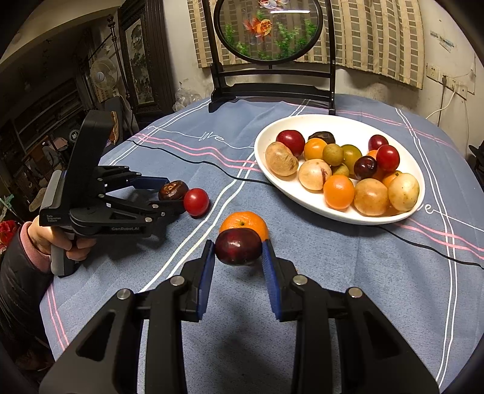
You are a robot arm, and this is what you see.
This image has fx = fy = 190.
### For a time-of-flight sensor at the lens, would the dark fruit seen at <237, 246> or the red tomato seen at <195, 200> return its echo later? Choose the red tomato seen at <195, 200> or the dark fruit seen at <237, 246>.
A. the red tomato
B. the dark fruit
A

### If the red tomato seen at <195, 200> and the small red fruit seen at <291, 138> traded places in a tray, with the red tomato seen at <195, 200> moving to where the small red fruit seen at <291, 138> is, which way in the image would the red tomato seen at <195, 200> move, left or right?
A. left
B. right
B

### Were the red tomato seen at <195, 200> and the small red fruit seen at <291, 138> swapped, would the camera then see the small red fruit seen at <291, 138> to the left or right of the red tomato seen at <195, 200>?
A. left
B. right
A

